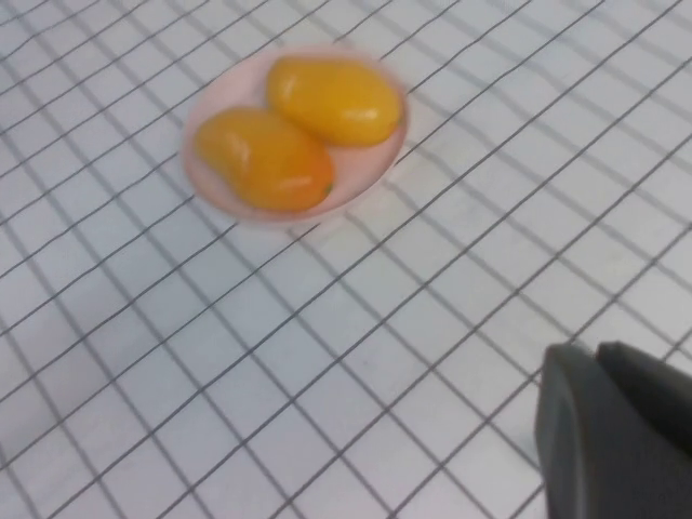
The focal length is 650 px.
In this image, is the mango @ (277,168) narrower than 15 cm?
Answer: yes
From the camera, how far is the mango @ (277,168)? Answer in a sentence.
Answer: It's roughly 45.5 cm from the lens.
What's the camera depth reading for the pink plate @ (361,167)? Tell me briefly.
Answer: About 51.4 cm.
